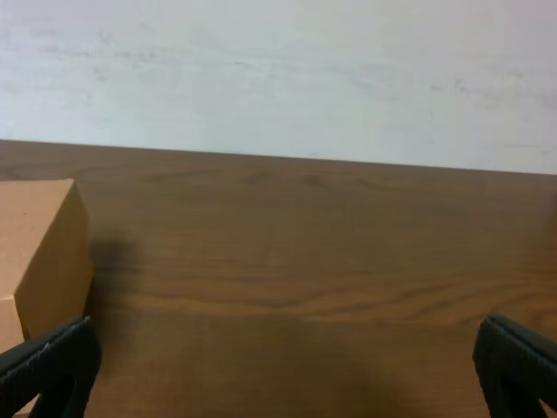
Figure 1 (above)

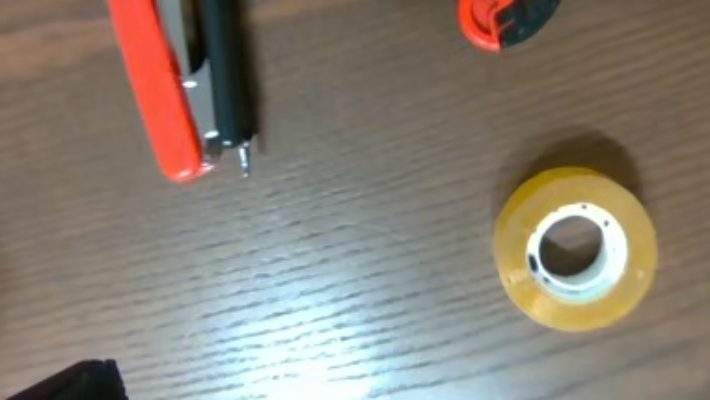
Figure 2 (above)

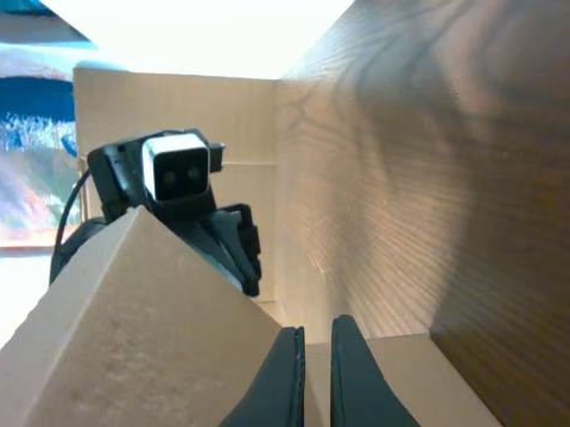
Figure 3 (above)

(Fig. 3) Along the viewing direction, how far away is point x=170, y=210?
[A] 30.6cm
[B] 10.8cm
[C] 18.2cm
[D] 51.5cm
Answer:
[A]
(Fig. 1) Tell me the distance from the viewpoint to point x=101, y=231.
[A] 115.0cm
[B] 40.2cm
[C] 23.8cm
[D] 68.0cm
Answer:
[B]
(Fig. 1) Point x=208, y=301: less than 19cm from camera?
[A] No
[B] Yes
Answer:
[A]
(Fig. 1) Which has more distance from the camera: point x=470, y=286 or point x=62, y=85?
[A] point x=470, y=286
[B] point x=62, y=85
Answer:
[B]
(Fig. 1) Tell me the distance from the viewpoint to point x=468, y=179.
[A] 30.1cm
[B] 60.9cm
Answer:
[B]
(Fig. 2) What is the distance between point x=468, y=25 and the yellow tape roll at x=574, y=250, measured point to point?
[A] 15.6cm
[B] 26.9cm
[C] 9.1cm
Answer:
[C]
